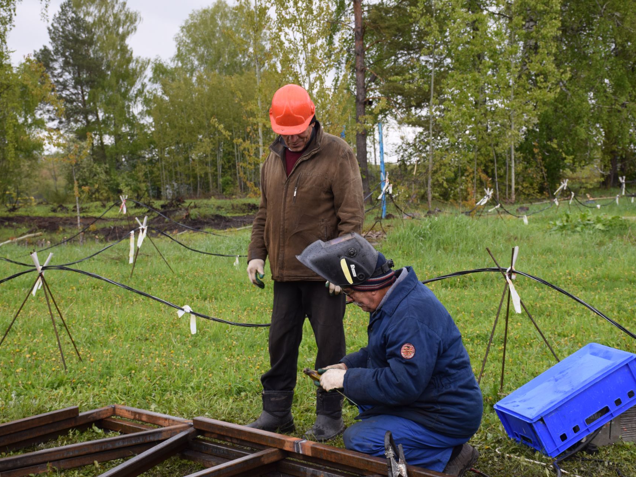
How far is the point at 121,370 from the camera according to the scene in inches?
195

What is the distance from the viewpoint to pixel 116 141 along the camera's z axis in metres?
40.5

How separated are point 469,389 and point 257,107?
12.5 m

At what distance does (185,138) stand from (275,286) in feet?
117

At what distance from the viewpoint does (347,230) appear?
11.5 ft

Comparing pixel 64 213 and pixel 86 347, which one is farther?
pixel 64 213

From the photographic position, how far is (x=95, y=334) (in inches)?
236

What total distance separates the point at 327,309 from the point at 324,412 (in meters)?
0.73

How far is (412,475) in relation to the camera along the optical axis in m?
2.75

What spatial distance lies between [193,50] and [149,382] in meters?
42.7

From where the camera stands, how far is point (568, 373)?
3461mm

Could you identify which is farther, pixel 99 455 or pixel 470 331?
pixel 470 331

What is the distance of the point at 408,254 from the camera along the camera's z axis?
9582 mm

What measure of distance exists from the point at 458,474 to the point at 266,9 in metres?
13.4

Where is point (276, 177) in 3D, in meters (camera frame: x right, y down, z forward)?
(-0.29, -0.42, 3.71)

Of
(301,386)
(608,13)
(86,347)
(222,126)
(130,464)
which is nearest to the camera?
(130,464)

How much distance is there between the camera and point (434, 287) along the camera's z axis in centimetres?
769

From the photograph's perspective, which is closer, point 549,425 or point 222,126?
point 549,425

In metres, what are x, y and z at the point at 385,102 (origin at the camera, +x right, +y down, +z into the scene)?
(1.77, -3.59, 14.17)

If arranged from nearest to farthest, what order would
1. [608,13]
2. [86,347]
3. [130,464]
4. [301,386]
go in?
[130,464]
[301,386]
[86,347]
[608,13]

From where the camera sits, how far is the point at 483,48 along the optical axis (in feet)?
65.6

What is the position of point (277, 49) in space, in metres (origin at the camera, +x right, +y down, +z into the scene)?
(-0.99, -4.65, 13.28)

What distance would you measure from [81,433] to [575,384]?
3366 millimetres
